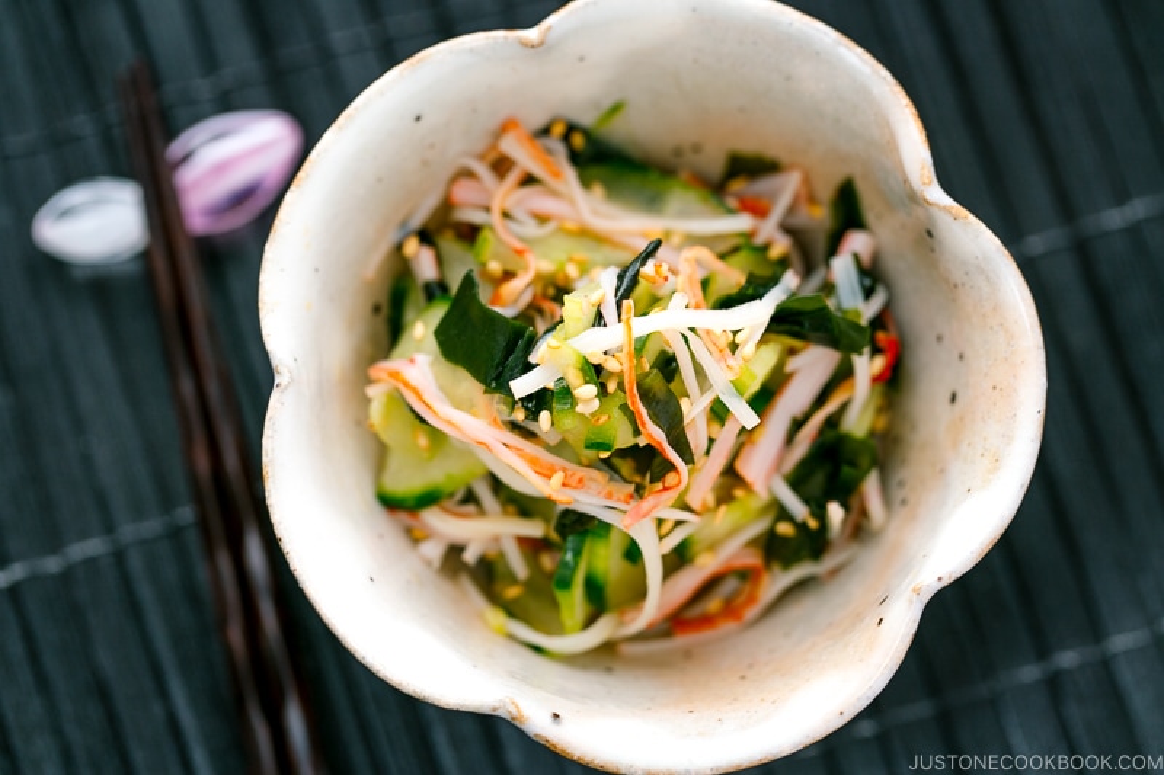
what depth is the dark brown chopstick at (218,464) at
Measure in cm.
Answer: About 28.5 cm from the camera.
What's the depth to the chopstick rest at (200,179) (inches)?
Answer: It's about 11.7 in away.
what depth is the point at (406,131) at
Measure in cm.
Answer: Roughly 24.5 cm.
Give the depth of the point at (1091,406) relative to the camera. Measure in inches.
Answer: I'd say 11.9 in.
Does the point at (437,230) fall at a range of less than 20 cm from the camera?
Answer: no
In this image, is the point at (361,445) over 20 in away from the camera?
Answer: no
